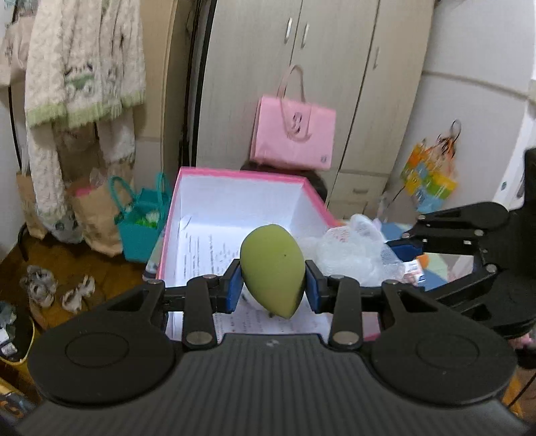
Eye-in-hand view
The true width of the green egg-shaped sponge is 34 millimeters.
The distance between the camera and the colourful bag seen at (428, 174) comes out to 879 millimeters.
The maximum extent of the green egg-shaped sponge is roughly 52 millimeters.
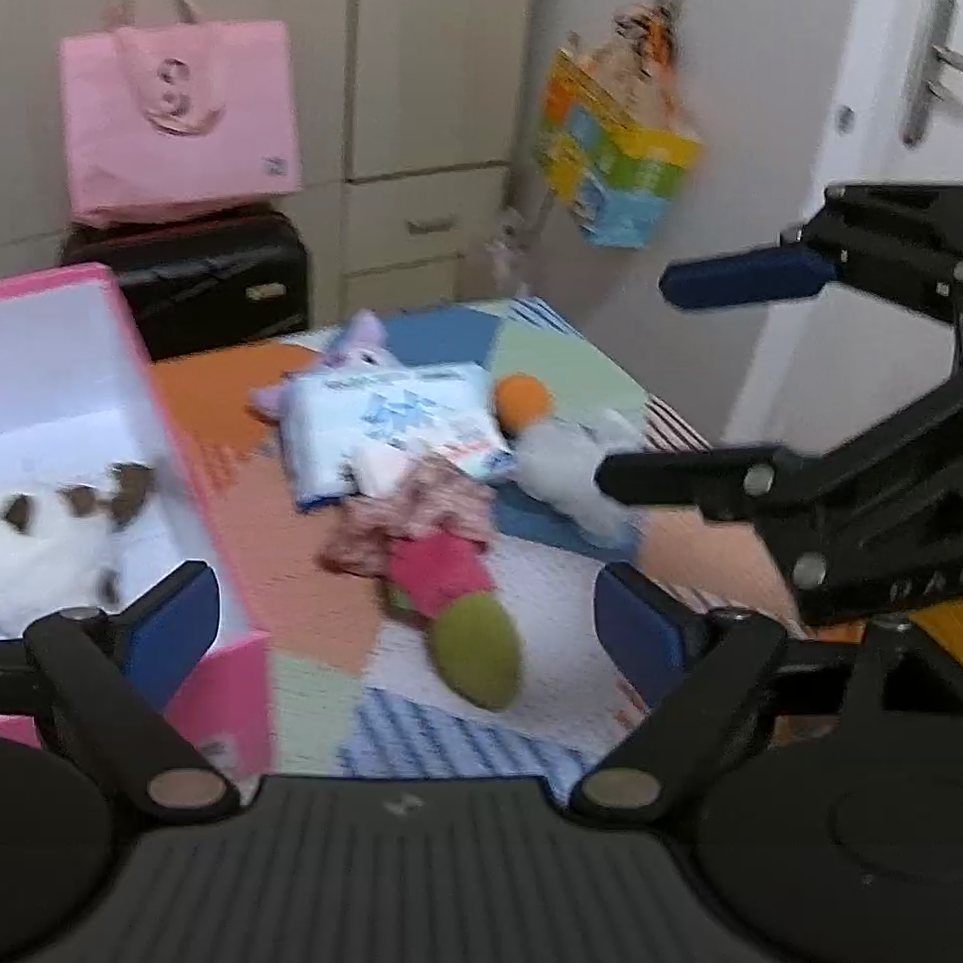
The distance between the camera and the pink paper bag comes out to 909 millimeters.
